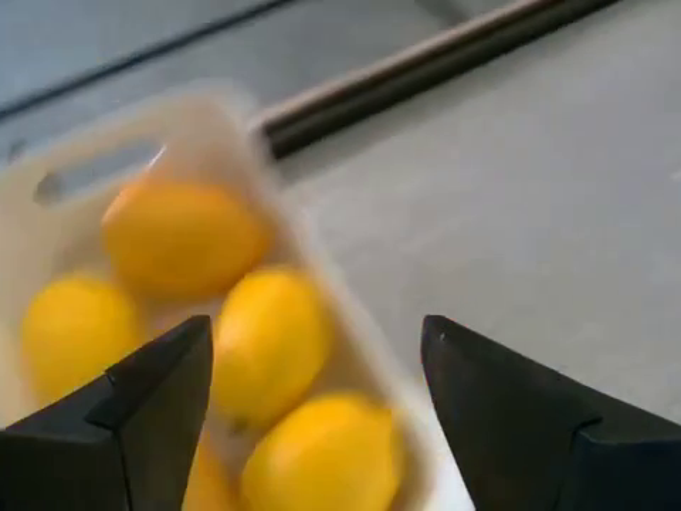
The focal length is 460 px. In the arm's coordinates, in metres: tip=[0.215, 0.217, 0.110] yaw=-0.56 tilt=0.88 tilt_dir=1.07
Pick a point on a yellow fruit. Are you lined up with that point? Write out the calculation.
Yellow fruit: pixel (327, 462)
Going straight down, the gripper lands at: (323, 401)
Gap right in the image ≈ 0.000 m
Gap up in the image ≈ -0.021 m
Image right, in the arm's axes = (cos(yaw), sin(yaw)) = (cos(-0.56), sin(-0.56)) = (0.847, -0.531)
Image up, in the arm's axes = (-sin(yaw), cos(yaw)) = (0.531, 0.847)
Move = gap right × image right + gap up × image up = 0.000 × (0.847, -0.531) + (-0.021) × (0.531, 0.847) = (-0.011, -0.018) m
Goal = tip + move = (0.215, 0.217) + (-0.011, -0.018) = (0.204, 0.199) m
Length of the move = √((-0.011)² + (-0.018)²) = 0.021 m
Lined up (within 0.02 m)? 0.021 ≥ 0.02, so no
